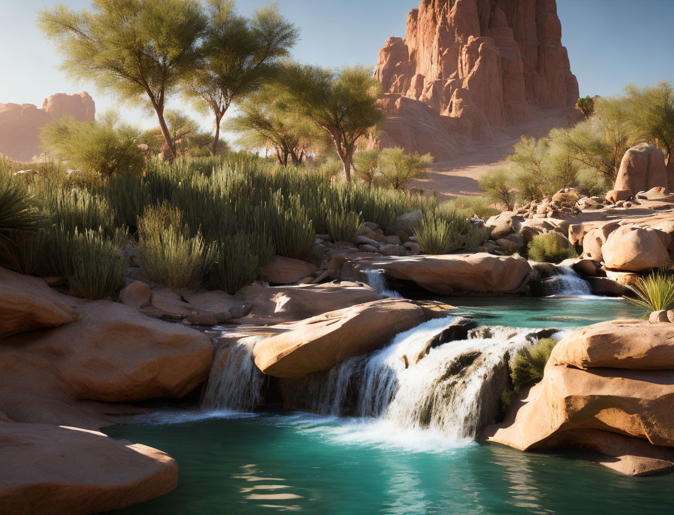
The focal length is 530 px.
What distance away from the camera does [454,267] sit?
10594 millimetres

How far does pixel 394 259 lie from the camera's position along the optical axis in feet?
36.3

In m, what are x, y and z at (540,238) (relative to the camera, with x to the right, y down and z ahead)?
(5.61, -0.52, 14.60)

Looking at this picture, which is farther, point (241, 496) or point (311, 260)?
point (311, 260)

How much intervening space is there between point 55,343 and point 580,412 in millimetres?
5696

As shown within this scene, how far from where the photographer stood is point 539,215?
18.4 metres

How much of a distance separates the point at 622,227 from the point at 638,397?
30.7ft

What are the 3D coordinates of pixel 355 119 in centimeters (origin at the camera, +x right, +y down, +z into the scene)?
(109, -797, 3064)

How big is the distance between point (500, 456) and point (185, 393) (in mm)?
3917

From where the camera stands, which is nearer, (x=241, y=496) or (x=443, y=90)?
(x=241, y=496)

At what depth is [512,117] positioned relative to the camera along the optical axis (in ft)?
241

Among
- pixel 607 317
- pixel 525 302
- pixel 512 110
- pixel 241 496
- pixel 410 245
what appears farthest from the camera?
pixel 512 110

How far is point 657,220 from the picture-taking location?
14984mm

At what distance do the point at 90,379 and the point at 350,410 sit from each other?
303 cm

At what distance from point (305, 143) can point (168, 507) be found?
38.0 metres

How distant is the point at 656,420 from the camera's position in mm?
4398

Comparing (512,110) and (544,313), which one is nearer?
(544,313)

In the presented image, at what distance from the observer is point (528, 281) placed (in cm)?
1157

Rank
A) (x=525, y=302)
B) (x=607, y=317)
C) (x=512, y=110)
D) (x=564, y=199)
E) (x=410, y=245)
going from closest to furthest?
(x=607, y=317) < (x=525, y=302) < (x=410, y=245) < (x=564, y=199) < (x=512, y=110)

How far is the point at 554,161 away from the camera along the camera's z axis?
30.6 meters

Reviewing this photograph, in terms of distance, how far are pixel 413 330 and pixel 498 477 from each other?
9.05ft

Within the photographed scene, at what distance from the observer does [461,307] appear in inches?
356

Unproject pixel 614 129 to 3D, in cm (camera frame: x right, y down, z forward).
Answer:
(1614, -747, 3077)
